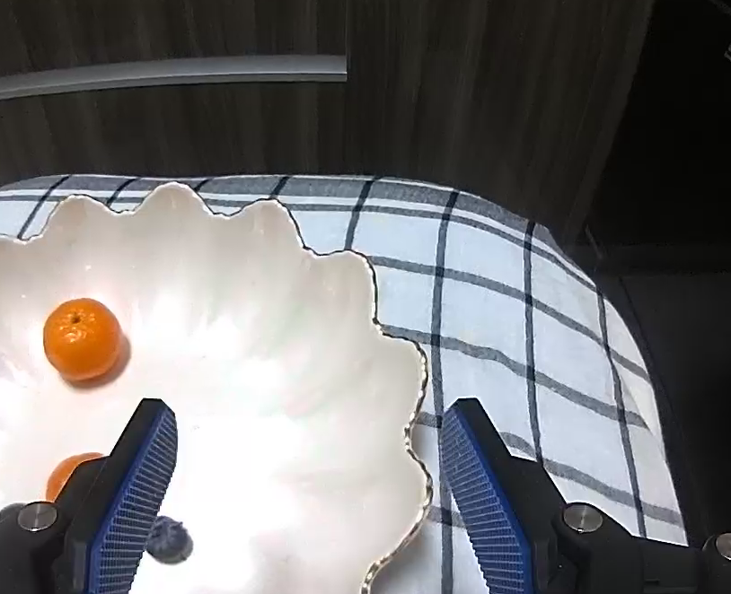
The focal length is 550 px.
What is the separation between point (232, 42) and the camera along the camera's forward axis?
2.115ft

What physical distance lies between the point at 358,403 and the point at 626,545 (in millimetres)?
187

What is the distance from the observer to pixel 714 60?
48.2 centimetres

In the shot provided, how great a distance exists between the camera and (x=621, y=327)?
342 mm

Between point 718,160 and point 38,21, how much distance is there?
85.9 cm

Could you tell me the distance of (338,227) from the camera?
37.8cm

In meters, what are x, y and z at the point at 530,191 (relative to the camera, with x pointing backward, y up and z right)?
(-0.860, 0.167, 0.270)

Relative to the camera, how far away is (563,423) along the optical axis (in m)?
0.285

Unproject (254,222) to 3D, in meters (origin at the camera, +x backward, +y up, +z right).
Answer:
(-0.296, 0.040, -0.060)

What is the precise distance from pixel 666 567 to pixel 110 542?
0.085 metres

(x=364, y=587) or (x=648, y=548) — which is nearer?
(x=648, y=548)

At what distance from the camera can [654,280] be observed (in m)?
0.675

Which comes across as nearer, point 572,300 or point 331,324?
point 331,324

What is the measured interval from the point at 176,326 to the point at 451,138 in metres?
0.585

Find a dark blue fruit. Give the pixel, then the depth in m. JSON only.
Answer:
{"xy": [171, 539], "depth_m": 0.217}

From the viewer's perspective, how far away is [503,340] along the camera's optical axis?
1.051ft

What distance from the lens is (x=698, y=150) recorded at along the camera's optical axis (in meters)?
0.545

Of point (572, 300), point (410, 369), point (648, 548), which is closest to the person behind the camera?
point (648, 548)
